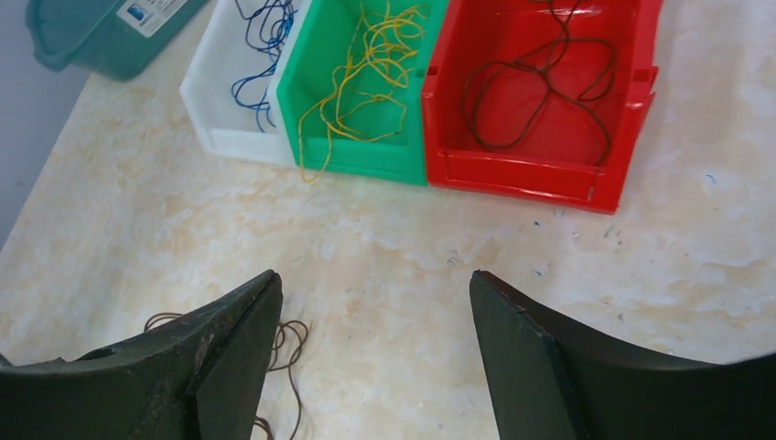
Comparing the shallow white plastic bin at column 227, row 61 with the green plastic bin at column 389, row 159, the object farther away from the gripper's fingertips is the shallow white plastic bin.
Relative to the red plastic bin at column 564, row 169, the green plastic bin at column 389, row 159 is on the left in the image.
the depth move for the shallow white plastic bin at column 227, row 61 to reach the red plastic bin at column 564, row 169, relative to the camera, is closer
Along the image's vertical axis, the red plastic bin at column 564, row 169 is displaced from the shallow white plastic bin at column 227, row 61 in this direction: down.
